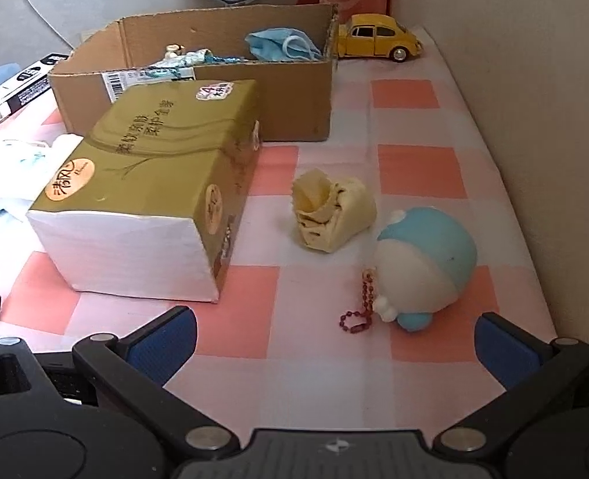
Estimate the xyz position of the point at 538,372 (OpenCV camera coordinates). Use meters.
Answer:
(0.046, 0.027, 0.071)

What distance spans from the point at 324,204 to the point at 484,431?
149mm

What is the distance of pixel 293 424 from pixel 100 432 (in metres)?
0.121

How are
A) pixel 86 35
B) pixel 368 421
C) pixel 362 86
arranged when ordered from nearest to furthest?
pixel 368 421 < pixel 362 86 < pixel 86 35

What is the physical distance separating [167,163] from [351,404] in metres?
0.136

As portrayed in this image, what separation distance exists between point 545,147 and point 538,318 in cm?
9.7

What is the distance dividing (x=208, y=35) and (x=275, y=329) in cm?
30.7

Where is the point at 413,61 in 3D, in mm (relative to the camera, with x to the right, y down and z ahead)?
(120, -184, 409)

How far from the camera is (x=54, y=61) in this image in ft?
1.501

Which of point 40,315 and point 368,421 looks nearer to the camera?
point 368,421

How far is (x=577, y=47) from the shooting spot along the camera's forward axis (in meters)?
0.165

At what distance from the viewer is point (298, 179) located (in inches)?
7.51

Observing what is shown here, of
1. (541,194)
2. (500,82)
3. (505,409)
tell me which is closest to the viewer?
(505,409)

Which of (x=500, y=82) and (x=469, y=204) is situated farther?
(x=500, y=82)

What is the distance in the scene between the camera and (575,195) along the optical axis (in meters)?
0.181

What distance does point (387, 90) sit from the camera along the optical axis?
36.1 centimetres

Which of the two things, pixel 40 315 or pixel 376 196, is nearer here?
pixel 40 315

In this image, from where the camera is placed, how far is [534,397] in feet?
0.209

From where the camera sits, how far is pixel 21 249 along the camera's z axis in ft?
0.823

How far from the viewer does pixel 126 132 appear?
22.1 cm

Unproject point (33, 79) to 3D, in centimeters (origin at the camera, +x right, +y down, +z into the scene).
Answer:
(-32.1, -18.3, 42.8)

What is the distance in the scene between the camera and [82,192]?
188 millimetres

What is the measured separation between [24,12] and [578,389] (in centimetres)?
172.2
